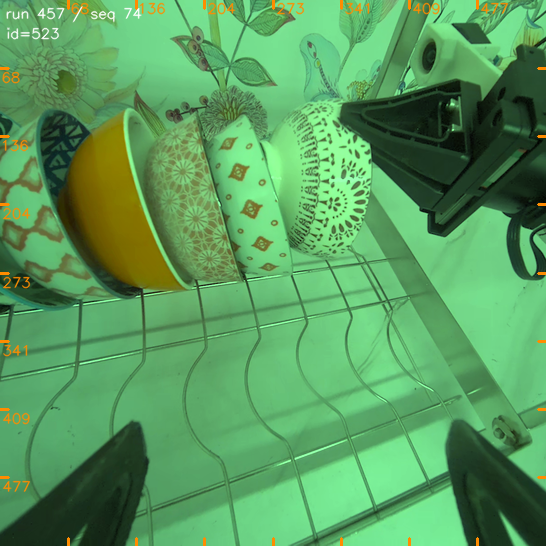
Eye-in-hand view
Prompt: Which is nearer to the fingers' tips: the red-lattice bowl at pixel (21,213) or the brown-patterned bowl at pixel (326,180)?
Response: the brown-patterned bowl

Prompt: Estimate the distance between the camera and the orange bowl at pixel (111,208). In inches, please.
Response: 6.5 inches

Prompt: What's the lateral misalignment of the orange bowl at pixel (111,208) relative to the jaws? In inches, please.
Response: 3.9 inches to the left

